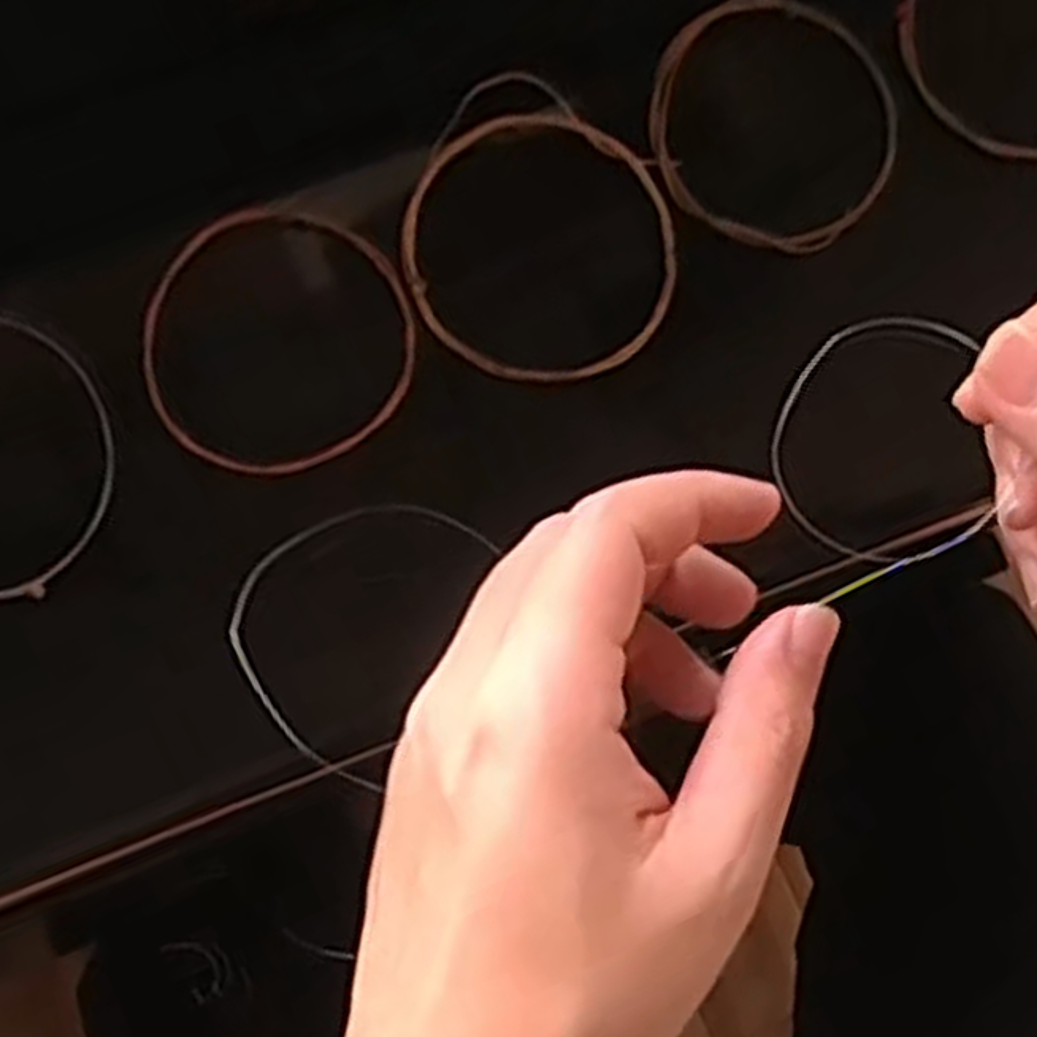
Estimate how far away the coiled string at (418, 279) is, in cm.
35.2
